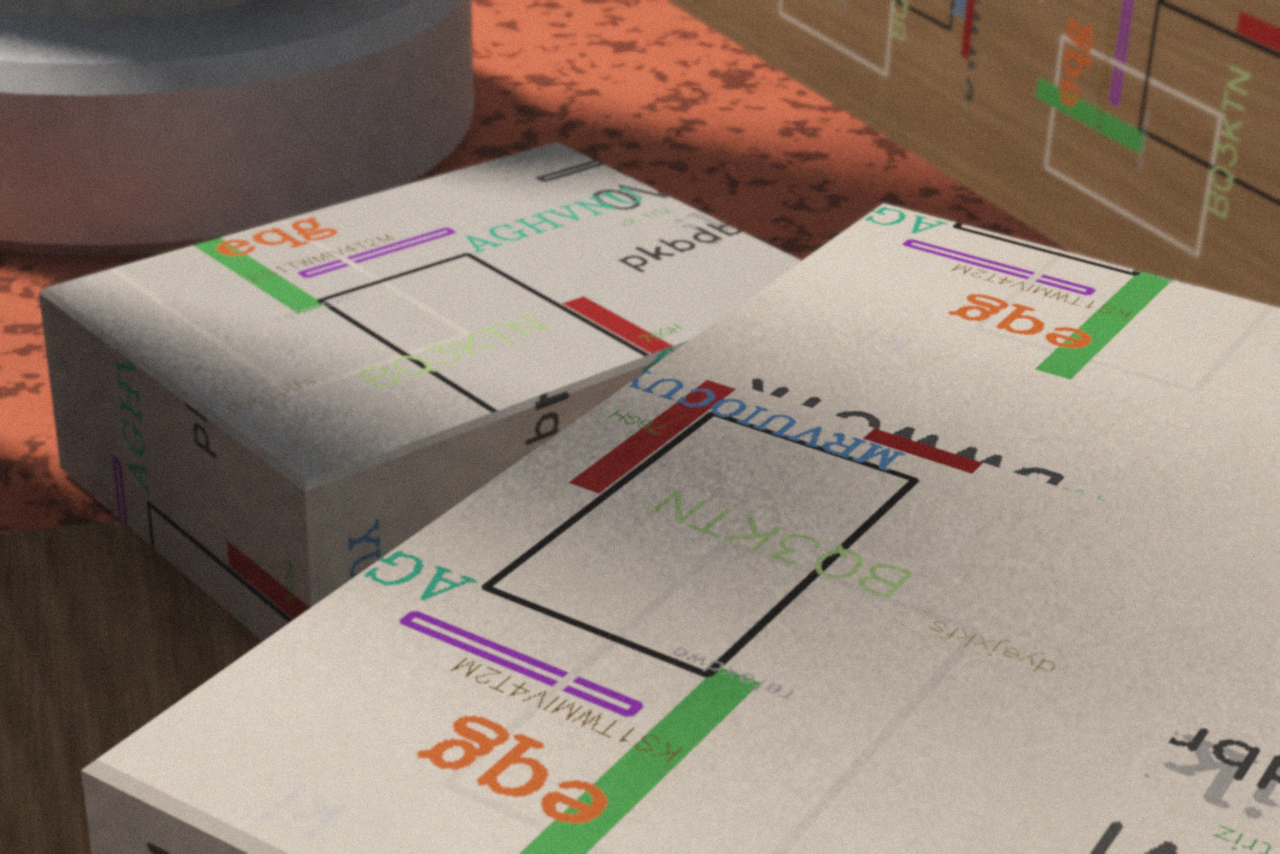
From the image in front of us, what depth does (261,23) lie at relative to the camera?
375mm

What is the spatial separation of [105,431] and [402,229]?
5.3cm

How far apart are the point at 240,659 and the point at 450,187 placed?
177 mm

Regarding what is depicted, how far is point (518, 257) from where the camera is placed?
306mm

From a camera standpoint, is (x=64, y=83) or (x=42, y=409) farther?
(x=64, y=83)

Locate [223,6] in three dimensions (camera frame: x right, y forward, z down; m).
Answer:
(-0.074, 0.382, -0.075)

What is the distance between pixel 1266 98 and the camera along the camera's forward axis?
2.088ft

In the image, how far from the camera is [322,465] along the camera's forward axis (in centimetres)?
25.3

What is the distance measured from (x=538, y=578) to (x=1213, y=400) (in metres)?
0.069

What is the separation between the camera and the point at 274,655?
15.9 cm

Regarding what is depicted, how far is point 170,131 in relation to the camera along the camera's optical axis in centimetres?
35.9

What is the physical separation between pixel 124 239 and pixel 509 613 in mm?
222

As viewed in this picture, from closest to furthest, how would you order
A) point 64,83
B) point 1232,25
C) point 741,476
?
point 741,476
point 64,83
point 1232,25

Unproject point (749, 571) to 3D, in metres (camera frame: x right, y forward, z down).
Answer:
(0.009, 0.170, 0.011)

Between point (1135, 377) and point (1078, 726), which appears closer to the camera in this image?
point (1078, 726)

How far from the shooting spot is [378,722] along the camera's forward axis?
0.152 metres

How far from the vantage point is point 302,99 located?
0.368 meters
